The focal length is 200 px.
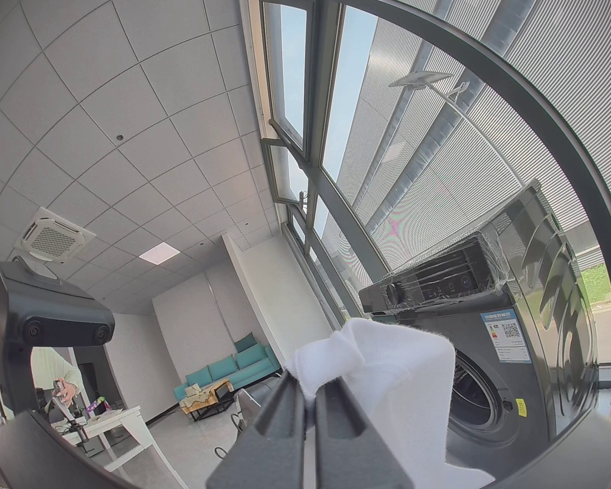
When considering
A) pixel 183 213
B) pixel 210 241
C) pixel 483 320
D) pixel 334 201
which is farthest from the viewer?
pixel 210 241

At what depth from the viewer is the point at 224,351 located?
4067mm

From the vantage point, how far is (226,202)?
328.4 centimetres

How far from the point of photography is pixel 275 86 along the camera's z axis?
1.788 meters

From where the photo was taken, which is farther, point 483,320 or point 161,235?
point 161,235

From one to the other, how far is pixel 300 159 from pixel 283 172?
41.51 inches

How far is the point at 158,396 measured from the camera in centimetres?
356.8

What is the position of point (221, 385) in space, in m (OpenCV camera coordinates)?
(-1.569, 2.586, 3.109)

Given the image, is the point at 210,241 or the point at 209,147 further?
the point at 210,241

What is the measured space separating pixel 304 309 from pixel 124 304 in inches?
183.79

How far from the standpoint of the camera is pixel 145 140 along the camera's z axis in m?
1.652

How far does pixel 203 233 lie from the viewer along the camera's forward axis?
3.657 m

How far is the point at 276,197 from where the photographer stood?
356.7 centimetres

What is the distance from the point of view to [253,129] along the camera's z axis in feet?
7.563

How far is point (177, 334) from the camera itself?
416.0 centimetres

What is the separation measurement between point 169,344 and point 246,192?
13.513ft

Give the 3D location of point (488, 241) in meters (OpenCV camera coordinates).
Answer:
(0.274, -0.007, 0.239)

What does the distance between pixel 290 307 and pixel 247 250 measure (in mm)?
1725

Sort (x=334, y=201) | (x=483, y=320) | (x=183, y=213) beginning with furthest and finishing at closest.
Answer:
1. (x=183, y=213)
2. (x=334, y=201)
3. (x=483, y=320)

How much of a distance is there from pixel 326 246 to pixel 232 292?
8.672 feet

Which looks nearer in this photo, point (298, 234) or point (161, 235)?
point (161, 235)

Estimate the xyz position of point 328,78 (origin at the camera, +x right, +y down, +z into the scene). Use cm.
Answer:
(14.9, -110.3, 112.4)

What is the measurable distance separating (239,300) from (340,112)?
433.4cm
